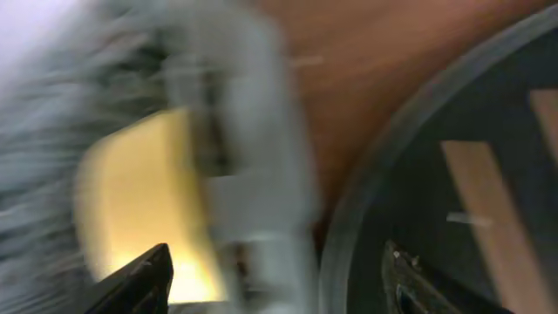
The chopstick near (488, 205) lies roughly 0.131 m from the fingertips.
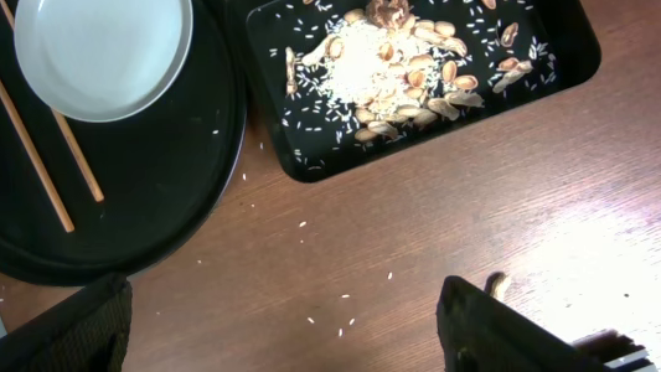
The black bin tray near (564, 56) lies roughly 0.370 m from the fingertips.
